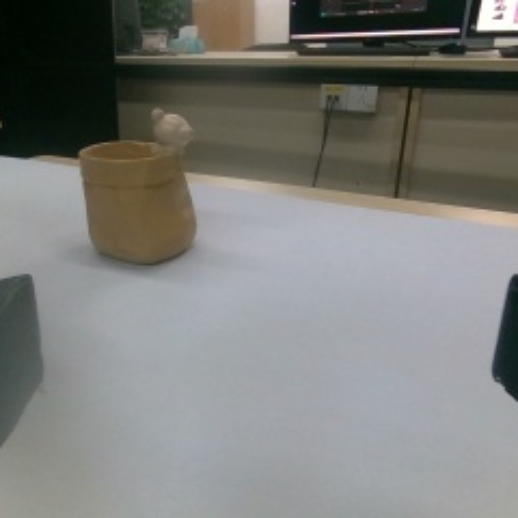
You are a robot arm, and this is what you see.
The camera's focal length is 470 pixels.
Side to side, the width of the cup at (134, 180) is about 7.5 cm.
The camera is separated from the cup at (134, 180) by 32.2 cm.
